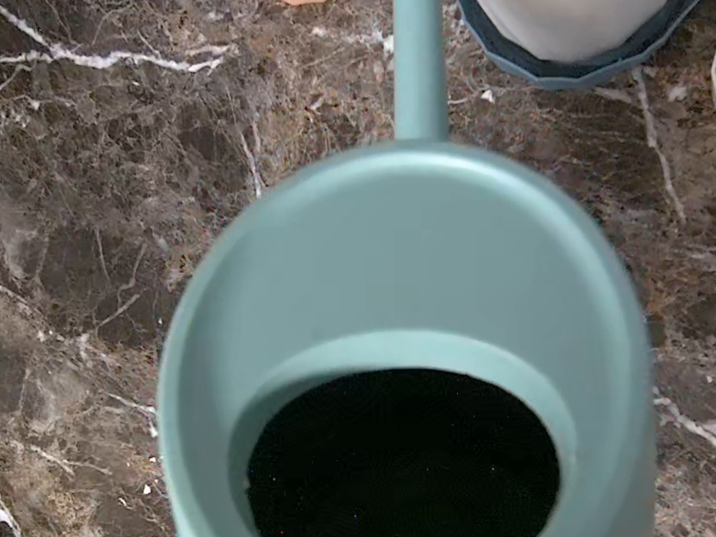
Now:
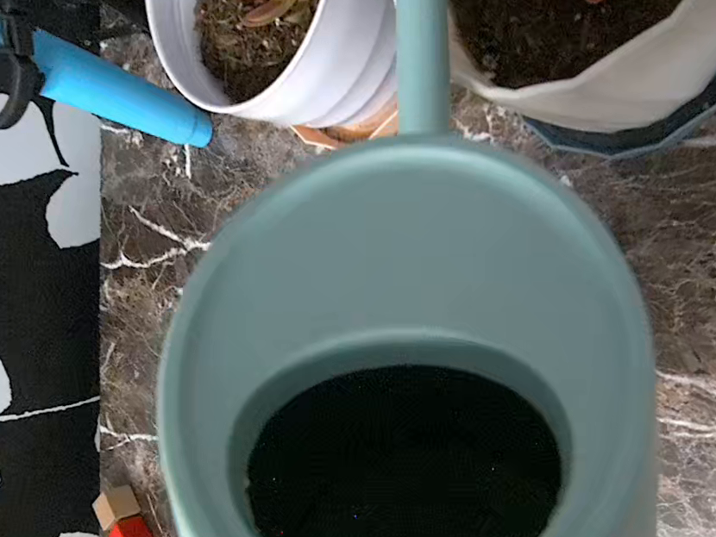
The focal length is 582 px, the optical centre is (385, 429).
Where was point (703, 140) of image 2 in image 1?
[611, 92]
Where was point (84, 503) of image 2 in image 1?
out of view
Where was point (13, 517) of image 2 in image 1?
out of view
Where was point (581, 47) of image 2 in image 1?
out of view
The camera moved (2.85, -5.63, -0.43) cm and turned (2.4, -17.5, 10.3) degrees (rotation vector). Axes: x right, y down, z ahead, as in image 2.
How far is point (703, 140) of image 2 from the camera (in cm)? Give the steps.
In image 1: (611, 92)
Lens distortion: small, but non-square pixels can throw off triangulation
Estimated depth ≈ 28.2 cm
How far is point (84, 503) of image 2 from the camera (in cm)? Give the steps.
In image 1: out of view, so can't triangulate
Estimated depth ≈ 68.4 cm
